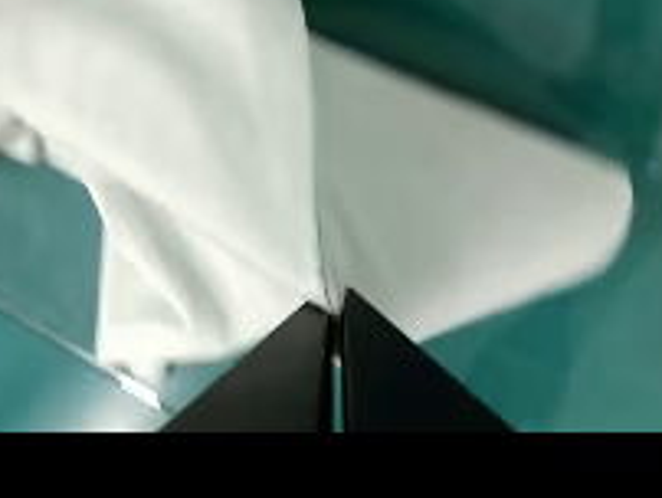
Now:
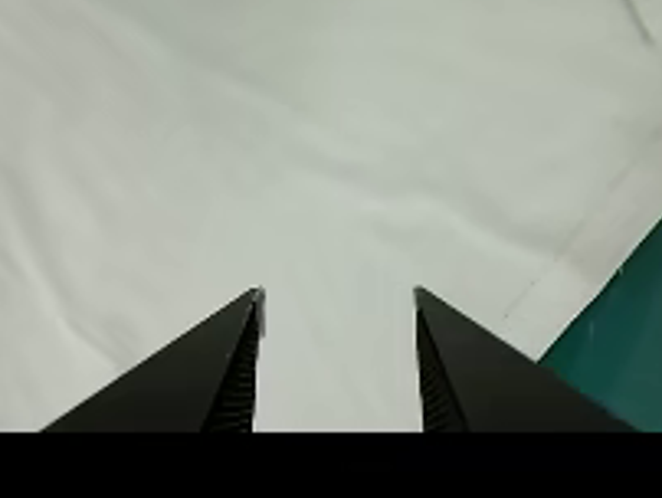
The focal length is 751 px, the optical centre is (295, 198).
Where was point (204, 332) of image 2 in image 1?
on the gripper
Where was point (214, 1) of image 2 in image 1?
out of view
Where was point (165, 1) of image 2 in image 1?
out of view
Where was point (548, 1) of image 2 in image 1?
out of view
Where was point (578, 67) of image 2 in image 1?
out of view
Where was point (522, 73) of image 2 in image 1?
out of view
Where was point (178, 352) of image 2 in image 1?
on the gripper
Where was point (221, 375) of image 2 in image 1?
on the gripper
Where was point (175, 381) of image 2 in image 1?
on the gripper
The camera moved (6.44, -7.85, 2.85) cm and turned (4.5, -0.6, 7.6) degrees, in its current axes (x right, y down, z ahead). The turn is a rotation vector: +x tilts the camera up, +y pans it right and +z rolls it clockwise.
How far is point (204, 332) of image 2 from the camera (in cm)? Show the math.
In image 1: it moves with the camera, so can't triangulate
Estimated depth ≈ 14.0 cm
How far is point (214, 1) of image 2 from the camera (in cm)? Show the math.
In image 1: out of view, so can't triangulate
Estimated depth ≈ 32.8 cm
